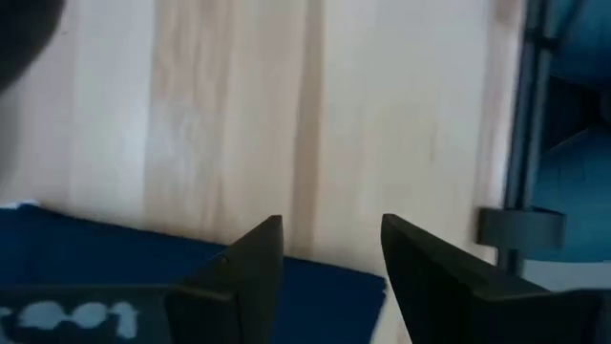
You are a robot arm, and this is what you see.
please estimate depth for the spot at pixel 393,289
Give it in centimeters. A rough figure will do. About 9 cm
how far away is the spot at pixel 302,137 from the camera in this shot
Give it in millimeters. About 194 mm
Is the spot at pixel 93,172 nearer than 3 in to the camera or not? No
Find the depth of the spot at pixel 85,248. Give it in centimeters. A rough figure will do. About 17 cm
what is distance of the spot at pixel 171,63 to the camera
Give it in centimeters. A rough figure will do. About 18 cm
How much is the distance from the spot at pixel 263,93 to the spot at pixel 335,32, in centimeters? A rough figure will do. About 6 cm
